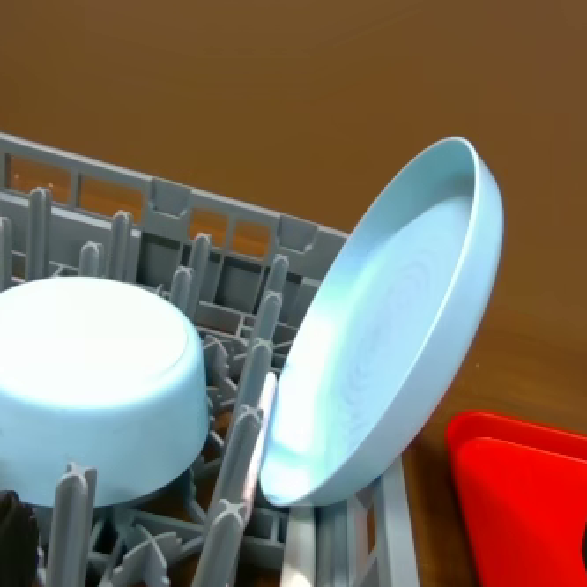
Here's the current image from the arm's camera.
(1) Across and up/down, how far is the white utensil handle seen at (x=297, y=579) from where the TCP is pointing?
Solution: Left by 0.2 inches and down by 5.4 inches.
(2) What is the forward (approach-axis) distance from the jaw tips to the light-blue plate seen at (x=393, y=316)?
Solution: 6.9 inches.
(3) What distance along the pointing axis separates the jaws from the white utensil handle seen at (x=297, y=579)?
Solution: 4.0 inches.
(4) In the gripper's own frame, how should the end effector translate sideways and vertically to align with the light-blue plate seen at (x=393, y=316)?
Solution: Right by 1.5 inches and down by 1.8 inches.
